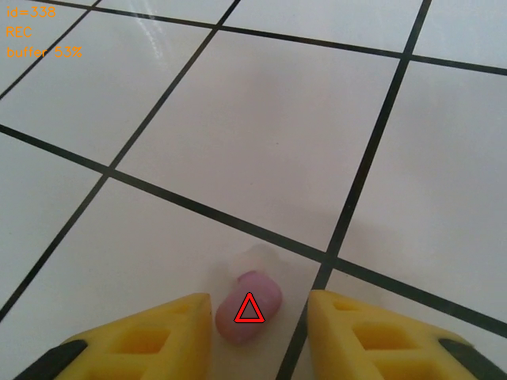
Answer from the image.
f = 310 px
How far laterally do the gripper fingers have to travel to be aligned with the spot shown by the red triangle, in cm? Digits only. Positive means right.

-0.3

